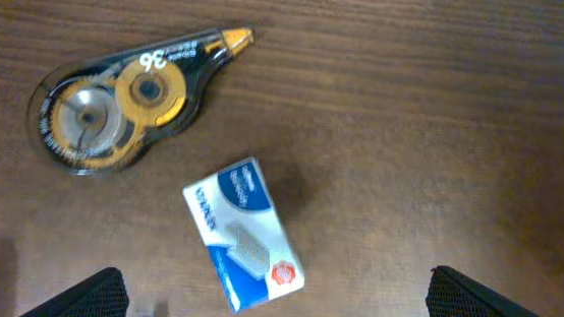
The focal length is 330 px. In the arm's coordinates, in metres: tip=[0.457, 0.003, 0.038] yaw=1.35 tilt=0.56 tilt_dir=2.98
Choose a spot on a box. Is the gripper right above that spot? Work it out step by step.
Box: pixel (257, 264)
Spot straight below the gripper: (281, 265)
Gap right in the picture: about -0.009 m
Gap up in the picture: about 0.000 m
Picture right, in the arm's axes = (cos(yaw), sin(yaw)) = (cos(1.35), sin(1.35)) = (0.219, 0.976)
Picture up, in the arm's axes = (-sin(yaw), cos(yaw)) = (-0.976, 0.219)
Move = gap right * picture right + gap up * picture up = -0.009 * (0.219, 0.976) + 0.000 * (-0.976, 0.219) = (-0.002, -0.009) m
Target = tip + move = (0.457, 0.003) + (-0.002, -0.009) = (0.455, -0.006) m
Distance to move = sqrt((-0.002)^2 + (-0.009)^2) = 0.009 m
Lined up (within 0.02 m)? 0.009 < 0.02, so yes
